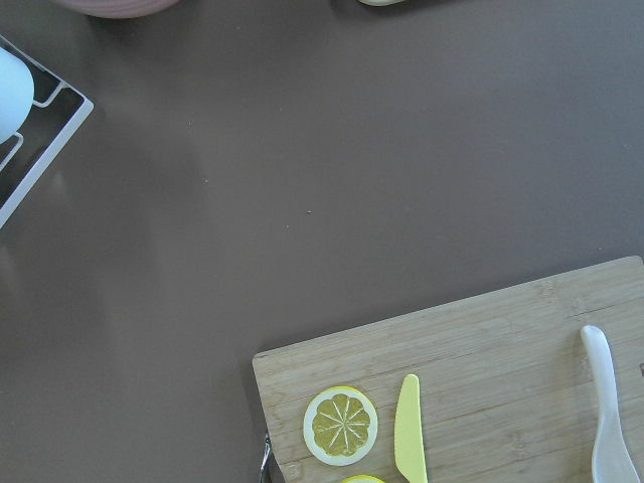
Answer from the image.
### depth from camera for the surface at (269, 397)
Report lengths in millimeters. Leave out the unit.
369

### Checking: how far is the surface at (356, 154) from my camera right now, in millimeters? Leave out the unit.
405

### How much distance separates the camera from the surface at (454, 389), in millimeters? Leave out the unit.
372

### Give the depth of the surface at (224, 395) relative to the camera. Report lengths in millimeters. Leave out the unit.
383

